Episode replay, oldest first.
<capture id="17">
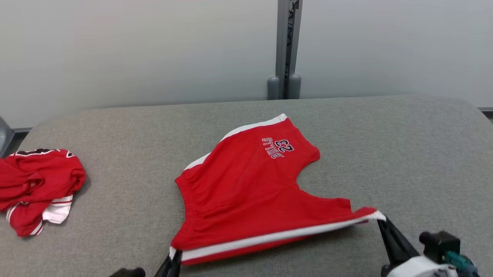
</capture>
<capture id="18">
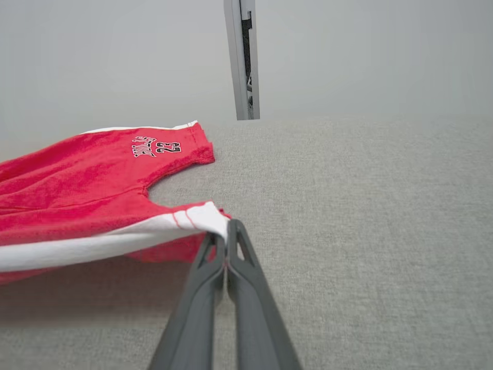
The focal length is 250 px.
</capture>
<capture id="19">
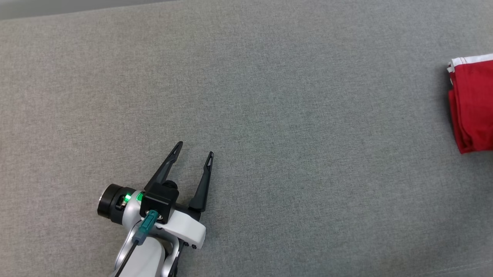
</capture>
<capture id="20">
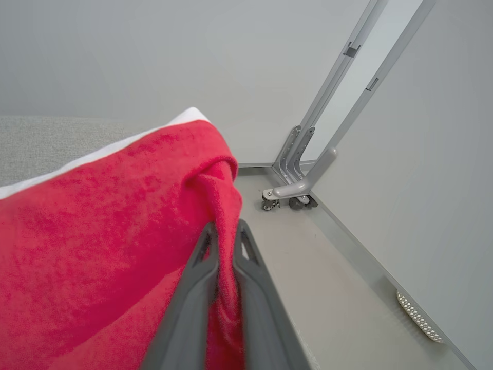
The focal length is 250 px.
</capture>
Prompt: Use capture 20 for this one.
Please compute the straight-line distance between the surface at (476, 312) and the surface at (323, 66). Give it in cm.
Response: About 64.2 centimeters, straight-line.

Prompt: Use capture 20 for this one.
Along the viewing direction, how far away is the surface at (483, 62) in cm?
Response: About 44.1 centimeters from the camera.

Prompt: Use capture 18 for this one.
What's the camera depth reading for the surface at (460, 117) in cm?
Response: I'd say 38.1 centimeters.

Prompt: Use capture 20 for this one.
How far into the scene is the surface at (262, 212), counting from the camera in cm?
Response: That's 75.3 centimeters.

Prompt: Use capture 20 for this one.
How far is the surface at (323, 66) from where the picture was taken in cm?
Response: 72.3 centimeters, roughly.

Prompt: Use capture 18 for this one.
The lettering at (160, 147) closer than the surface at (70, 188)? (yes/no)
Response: no

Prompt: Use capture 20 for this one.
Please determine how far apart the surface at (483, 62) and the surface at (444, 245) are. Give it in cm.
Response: Around 31.6 centimeters, point to point.

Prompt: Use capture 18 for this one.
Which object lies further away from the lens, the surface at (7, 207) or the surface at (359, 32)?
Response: The surface at (359, 32), by depth.

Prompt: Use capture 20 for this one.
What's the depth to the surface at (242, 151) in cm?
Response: That's 81.9 centimeters.

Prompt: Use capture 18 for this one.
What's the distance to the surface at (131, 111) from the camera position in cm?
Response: Its depth is about 73.8 centimeters.

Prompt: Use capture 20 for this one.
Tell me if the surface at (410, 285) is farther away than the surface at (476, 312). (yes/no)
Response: yes

